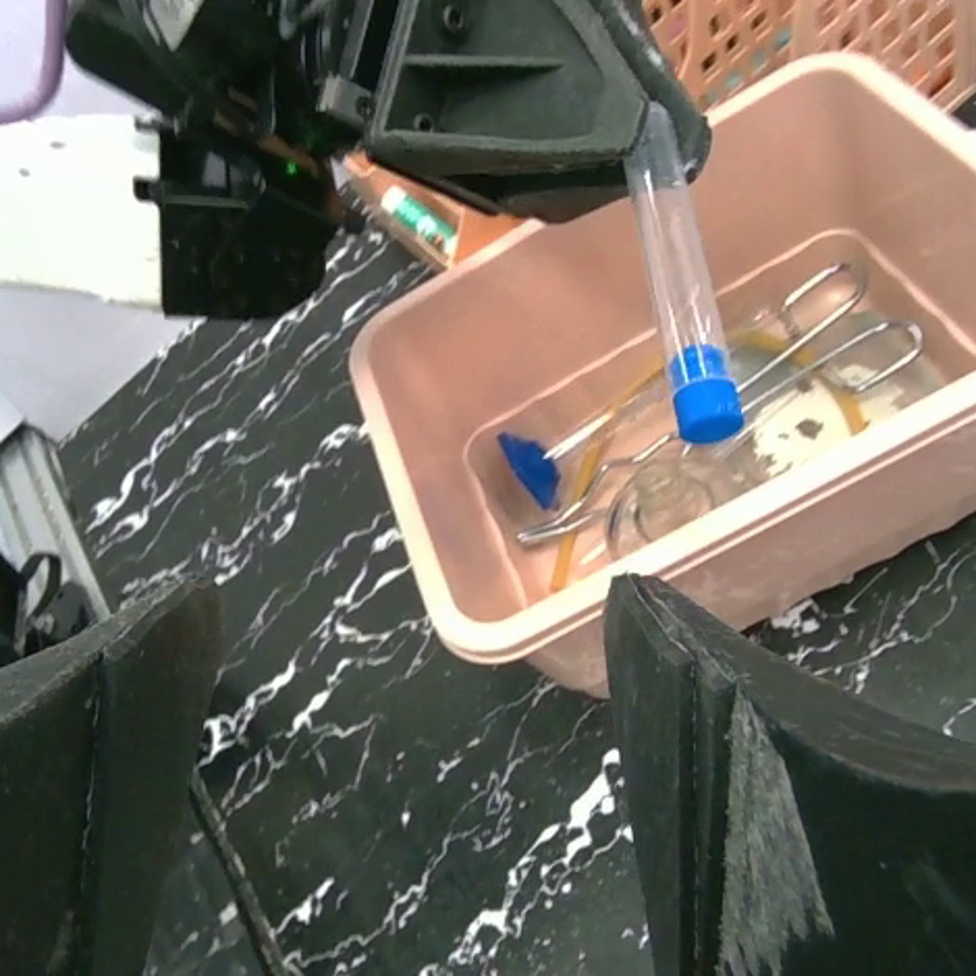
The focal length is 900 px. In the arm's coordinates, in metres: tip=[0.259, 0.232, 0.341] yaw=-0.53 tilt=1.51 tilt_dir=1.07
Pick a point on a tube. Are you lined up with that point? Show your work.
Tube: at (688, 320)
Going straight down, the gripper lands at: (768, 918)
Offset right in the picture ≈ 0.052 m (as if seen from straight overhead; perspective puts the point's pixel left of the landing spot)
Offset up in the picture ≈ 0.056 m
Picture right, in the arm's axes = (cos(yaw), sin(yaw)) = (cos(-0.53), sin(-0.53)) = (0.863, -0.506)
Picture up, in the arm's axes = (-sin(yaw), cos(yaw)) = (0.506, 0.863)
Move = offset right * picture right + offset up * picture up = 0.052 * (0.863, -0.506) + 0.056 * (0.506, 0.863) = (0.073, 0.022) m
New position = tip + move = (0.259, 0.232) + (0.073, 0.022) = (0.332, 0.254) m
Distance to move = sqrt(0.073^2 + 0.022^2) = 0.076 m
Lined up (within 0.02 m)? 0.076 >= 0.02, so no
